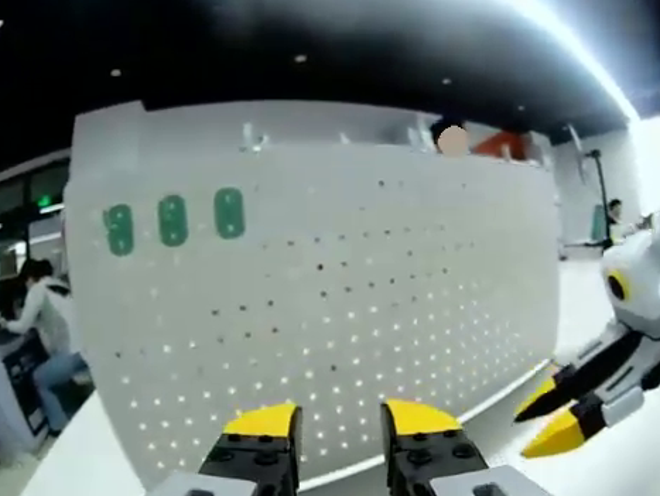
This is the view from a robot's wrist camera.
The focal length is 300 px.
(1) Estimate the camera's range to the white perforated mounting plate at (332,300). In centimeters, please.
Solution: approx. 28.6 centimeters
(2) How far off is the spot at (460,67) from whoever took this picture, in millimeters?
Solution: approx. 2472 millimeters
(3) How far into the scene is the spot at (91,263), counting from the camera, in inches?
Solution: approx. 8.1 inches
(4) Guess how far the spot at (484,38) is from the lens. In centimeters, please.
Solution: approx. 197.8 centimeters
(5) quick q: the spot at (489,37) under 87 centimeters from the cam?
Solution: no
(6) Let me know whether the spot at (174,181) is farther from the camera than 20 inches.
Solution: no
